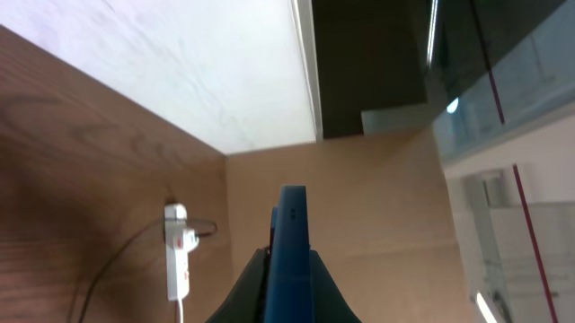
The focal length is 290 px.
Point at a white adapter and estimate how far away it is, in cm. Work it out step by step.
Location: (182, 241)
Edges: (180, 203), (184, 297)
Size in the image = √((184 − 180)² + (297 − 203)²) = 94 px
True size ≈ 20.9 cm
Depth = focal length × true size / size in the image = 290 × 20.9 / 94 = 64.5 cm
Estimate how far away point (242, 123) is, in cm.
77.2
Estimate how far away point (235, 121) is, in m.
0.75
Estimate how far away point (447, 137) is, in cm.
333.3
